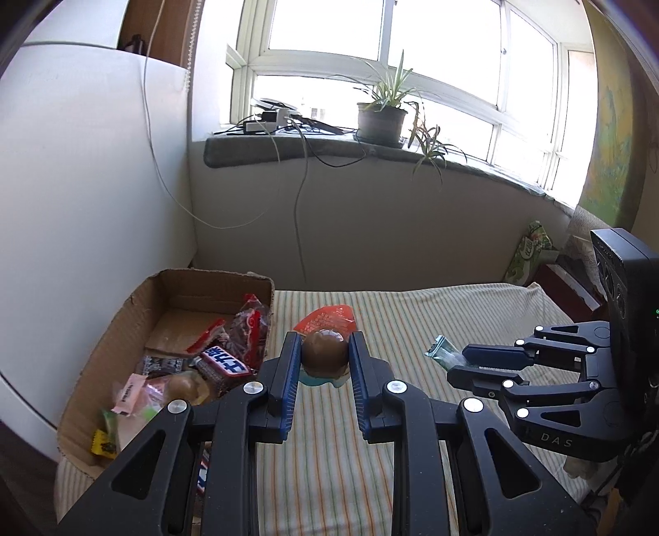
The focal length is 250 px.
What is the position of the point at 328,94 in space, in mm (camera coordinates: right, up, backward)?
(21, 952, -1102)

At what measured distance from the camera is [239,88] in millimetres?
965

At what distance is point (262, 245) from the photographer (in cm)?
68.7

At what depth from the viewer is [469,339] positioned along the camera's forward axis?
31.4cm

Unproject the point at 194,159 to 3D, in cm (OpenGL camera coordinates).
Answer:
(-33.1, 29.2, -53.8)

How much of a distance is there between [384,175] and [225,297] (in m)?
0.51

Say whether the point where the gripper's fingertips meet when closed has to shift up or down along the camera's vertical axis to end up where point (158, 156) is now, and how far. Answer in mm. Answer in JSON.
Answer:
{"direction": "up", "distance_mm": 269}

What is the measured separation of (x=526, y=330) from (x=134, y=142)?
73.9 cm

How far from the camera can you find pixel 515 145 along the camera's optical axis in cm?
128.3

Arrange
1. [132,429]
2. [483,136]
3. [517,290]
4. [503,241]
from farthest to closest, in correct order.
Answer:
[483,136]
[503,241]
[517,290]
[132,429]

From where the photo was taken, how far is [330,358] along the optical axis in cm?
11.2

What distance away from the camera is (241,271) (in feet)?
2.38

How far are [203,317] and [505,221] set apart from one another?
0.97 metres

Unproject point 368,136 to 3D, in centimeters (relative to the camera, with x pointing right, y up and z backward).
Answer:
(11.8, 37.1, -60.6)

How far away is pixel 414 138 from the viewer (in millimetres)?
521

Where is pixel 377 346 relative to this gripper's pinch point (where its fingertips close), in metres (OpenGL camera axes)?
(0.066, -0.054, -0.168)

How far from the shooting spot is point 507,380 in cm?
11.7

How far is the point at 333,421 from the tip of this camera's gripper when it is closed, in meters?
0.14

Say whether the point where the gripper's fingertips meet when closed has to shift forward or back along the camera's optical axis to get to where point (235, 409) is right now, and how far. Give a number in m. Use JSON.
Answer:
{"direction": "back", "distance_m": 0.064}

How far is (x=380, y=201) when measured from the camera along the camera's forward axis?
655 mm

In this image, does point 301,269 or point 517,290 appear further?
point 301,269

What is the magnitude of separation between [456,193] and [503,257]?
404mm

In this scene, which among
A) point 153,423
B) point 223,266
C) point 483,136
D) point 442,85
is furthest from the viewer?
point 483,136

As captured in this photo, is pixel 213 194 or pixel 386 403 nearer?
pixel 386 403

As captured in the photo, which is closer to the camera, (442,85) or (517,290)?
(517,290)

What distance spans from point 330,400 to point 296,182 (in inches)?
20.44

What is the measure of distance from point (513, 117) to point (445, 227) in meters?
1.41
